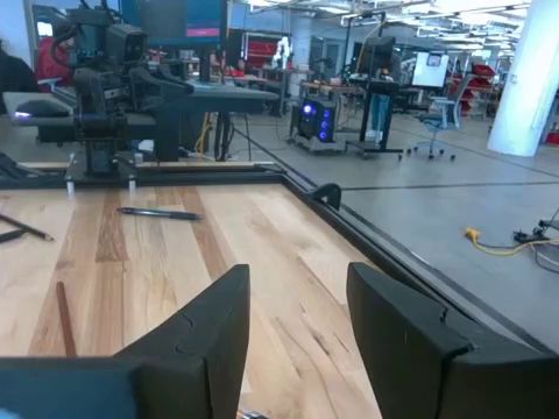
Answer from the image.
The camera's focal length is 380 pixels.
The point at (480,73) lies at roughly 15.1 ft from the camera.
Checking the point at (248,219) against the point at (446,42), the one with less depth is the point at (248,219).
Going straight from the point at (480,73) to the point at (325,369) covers 17.1 ft.
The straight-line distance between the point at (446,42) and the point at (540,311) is 12.2 ft.
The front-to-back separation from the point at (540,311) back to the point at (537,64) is 7.2 ft.
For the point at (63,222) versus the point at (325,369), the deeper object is the point at (63,222).
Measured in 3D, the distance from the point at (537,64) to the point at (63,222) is 16.5 ft.
